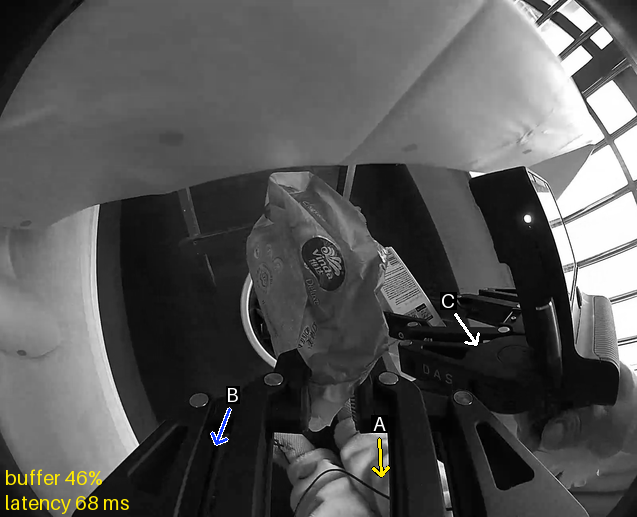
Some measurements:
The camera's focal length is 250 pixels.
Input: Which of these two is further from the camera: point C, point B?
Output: point C
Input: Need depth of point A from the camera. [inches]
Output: approx. 13.3 in
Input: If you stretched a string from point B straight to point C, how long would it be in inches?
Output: approx. 4.7 in
